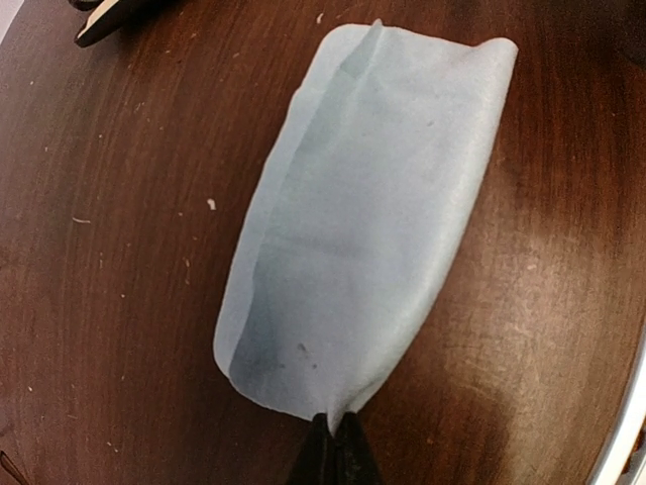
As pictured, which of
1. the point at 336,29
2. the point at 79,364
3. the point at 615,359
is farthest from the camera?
the point at 79,364

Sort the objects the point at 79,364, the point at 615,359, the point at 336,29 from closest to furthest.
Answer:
1. the point at 615,359
2. the point at 336,29
3. the point at 79,364

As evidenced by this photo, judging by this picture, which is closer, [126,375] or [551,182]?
[551,182]

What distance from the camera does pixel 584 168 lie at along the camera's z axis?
0.278ft

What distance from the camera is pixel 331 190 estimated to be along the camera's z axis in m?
0.102

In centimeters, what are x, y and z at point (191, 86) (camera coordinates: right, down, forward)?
(-6.2, -7.3, 12.9)

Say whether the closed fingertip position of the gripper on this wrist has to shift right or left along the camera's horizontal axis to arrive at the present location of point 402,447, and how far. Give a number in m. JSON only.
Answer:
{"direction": "right", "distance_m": 0.021}

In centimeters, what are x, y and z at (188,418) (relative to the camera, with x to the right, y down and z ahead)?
(-5.6, 6.5, 11.5)

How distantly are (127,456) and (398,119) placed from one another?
184 mm

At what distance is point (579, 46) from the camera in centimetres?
8.6

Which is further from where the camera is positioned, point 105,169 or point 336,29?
point 105,169

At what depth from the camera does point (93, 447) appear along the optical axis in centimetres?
13.1

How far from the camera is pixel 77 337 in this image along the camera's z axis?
13.7cm

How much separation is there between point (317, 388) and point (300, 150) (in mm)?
75

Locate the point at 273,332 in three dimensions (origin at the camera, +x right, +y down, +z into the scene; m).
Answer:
(-0.019, 0.025, 0.104)

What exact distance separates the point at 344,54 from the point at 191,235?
87 millimetres

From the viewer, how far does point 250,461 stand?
0.106 meters

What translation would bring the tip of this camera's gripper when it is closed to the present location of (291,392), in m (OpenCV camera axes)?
(-0.014, -0.009, 0.008)

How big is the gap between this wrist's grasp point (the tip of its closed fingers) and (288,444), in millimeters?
22

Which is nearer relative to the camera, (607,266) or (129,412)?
(607,266)

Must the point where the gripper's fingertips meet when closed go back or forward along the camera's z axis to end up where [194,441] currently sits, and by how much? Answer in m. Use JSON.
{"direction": "forward", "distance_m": 0.020}

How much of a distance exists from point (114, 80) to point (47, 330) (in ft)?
0.488

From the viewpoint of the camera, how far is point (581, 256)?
84 mm

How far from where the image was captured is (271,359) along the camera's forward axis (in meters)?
0.104

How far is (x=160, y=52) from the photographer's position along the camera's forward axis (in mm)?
138

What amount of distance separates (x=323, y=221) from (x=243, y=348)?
49 millimetres

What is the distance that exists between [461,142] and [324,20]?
0.077 metres
